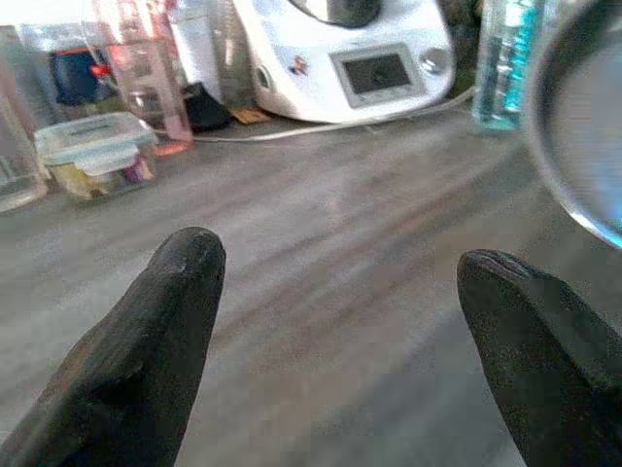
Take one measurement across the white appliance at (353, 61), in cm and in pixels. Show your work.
True span ≈ 28.4 cm
Edge pixels: (252, 61), (454, 61)
Apparent span = 454 - 252 = 202 px
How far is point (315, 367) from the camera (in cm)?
19.8
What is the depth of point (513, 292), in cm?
7.7
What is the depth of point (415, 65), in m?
0.546
